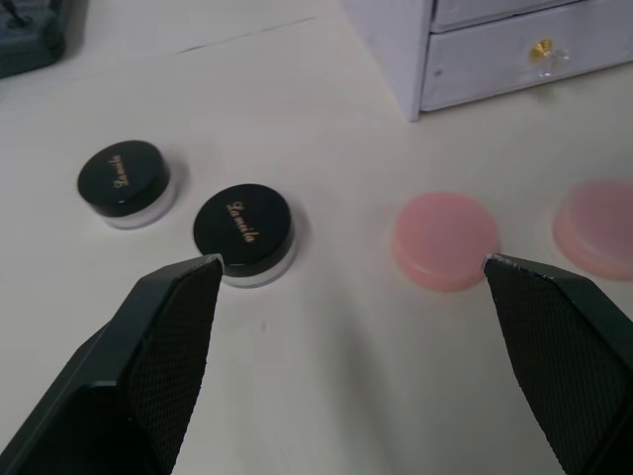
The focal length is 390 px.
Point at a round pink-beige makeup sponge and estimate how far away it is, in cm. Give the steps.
Position in the image: (442, 257)
Edge pixels: (392, 241), (499, 241)
Apparent size = 499 - 392 = 107 px
Actual size ≈ 5.3 cm
Depth = focal length * actual size / apparent size = 390 * 5.3 / 107 = 19.3 cm
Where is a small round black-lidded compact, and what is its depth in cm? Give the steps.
Position in the image: (242, 225)
Edge pixels: (217, 194), (281, 273)
Apparent size = sqrt((281 - 217)^2 + (273 - 194)^2) = 102 px
Actual size ≈ 5.5 cm
Depth = focal length * actual size / apparent size = 390 * 5.5 / 102 = 21.0 cm
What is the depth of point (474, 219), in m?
0.201
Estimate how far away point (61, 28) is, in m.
0.341
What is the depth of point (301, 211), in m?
0.233
